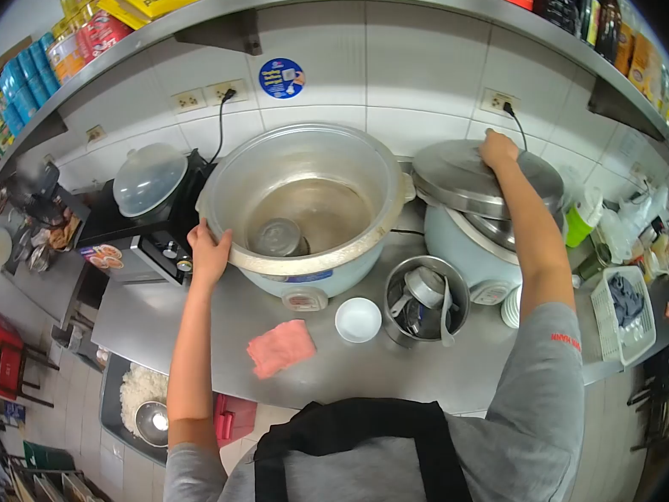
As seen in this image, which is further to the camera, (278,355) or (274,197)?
(274,197)

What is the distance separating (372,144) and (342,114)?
0.508 ft

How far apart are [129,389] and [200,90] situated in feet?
3.404

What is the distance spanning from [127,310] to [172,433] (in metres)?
0.633

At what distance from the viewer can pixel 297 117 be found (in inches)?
26.06

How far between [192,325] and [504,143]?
641 mm

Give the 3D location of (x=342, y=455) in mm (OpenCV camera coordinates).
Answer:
(11, 199, 198)

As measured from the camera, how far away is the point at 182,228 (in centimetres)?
56.2

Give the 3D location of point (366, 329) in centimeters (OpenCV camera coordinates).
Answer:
(7.6, 18.2, 58.9)

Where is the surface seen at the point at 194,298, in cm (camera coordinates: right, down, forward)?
(-21.1, 7.2, 35.1)

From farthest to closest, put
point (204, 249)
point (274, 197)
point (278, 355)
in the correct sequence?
point (274, 197), point (278, 355), point (204, 249)

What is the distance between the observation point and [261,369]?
56.1cm

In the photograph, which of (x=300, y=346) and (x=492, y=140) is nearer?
(x=492, y=140)

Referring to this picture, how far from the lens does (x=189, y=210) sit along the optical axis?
1.884ft

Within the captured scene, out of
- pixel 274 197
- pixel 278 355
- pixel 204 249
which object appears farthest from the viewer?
pixel 274 197

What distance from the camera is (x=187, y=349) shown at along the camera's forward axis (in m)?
0.319

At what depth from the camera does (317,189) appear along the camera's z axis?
2.415ft

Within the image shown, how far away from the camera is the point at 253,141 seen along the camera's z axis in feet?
1.979

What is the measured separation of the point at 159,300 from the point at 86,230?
3.348 feet

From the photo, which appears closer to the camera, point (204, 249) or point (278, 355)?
point (204, 249)

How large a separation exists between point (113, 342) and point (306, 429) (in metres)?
0.855

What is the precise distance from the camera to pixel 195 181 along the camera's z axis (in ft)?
2.015

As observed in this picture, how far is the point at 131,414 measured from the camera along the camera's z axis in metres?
0.591
